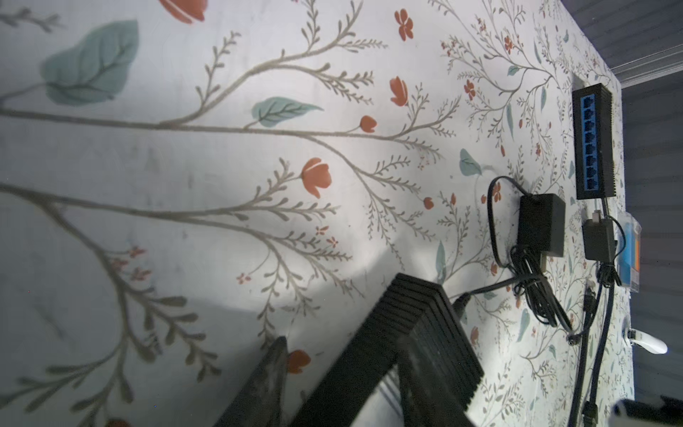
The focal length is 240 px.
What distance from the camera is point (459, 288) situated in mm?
170

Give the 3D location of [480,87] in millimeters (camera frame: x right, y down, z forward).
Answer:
(111, -94, 192)

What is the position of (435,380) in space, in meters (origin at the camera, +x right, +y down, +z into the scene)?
(0.028, 0.046, 0.070)

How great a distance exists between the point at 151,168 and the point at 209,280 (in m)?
0.039

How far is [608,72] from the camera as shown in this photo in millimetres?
463

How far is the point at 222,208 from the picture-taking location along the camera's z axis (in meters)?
0.087

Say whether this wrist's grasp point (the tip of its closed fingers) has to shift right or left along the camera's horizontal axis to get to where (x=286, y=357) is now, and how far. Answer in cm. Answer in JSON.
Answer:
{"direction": "left", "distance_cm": 2.0}

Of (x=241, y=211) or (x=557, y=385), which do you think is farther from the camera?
(x=557, y=385)

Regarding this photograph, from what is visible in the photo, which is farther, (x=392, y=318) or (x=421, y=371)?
(x=392, y=318)

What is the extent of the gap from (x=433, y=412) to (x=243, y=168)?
93 mm

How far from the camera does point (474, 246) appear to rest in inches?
7.17

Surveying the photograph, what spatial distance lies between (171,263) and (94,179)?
0.100ft

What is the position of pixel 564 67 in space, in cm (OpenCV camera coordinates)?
(29.4, -18.0, 31.6)

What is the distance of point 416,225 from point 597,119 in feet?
1.173

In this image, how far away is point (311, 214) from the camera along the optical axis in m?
0.107

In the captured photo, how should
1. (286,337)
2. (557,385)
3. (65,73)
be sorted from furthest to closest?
(557,385) > (286,337) > (65,73)

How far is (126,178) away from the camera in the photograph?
7.3 cm

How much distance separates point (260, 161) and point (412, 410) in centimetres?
9.8

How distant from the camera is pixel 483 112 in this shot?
0.194m

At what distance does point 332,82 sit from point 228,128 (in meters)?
0.054

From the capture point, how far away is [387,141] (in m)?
0.134

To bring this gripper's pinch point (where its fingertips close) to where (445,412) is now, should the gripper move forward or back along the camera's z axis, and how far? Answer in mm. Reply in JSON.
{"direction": "back", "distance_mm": 34}

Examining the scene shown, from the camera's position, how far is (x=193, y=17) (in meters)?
0.083

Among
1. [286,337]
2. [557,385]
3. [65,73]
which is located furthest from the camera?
[557,385]

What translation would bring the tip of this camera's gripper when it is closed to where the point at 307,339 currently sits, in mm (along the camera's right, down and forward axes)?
(-14, 1, 10)

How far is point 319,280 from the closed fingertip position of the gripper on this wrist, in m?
0.028
